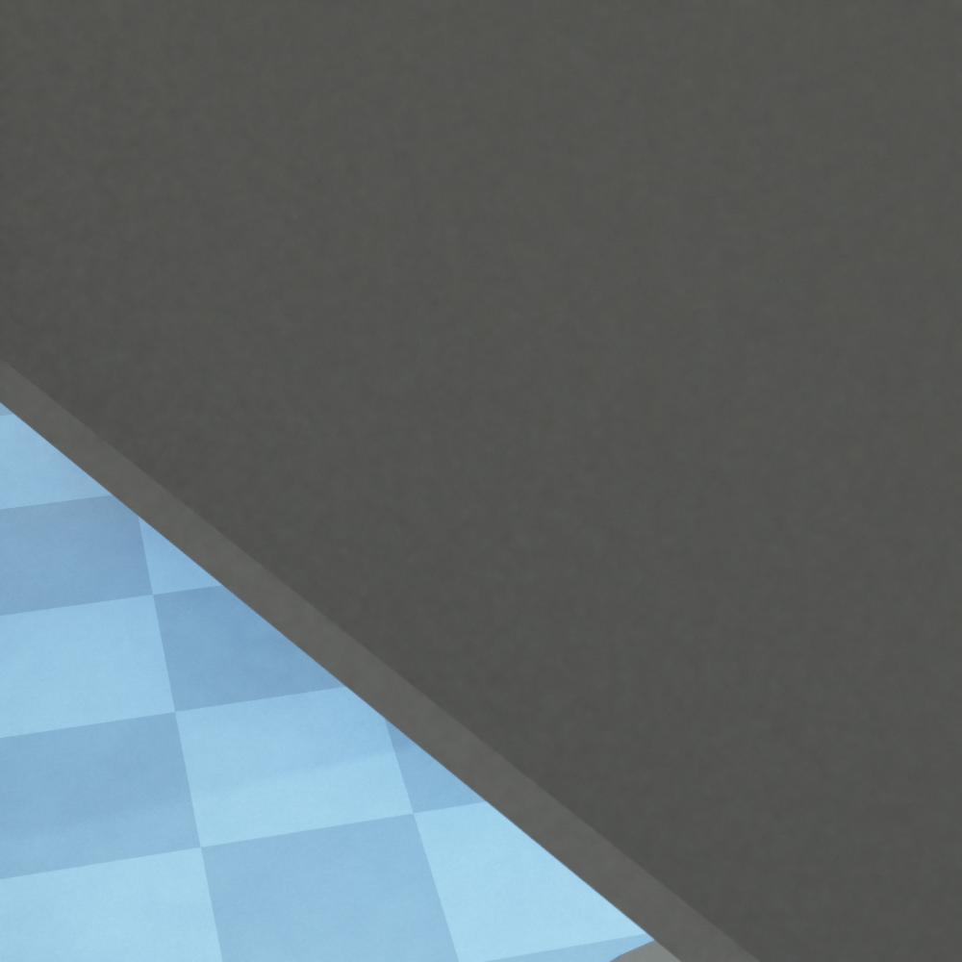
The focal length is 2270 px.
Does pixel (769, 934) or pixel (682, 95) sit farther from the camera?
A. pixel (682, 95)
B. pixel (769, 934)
B
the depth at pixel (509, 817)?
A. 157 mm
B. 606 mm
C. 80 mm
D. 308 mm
D
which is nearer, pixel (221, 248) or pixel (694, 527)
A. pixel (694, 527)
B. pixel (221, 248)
A
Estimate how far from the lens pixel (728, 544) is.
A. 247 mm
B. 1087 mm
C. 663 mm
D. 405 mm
A
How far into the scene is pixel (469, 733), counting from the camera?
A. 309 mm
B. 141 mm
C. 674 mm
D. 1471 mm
A
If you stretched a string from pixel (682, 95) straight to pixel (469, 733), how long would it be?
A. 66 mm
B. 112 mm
B
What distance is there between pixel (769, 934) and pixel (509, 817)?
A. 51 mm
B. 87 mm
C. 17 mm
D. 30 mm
A
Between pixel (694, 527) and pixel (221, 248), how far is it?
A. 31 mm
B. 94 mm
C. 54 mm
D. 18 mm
B
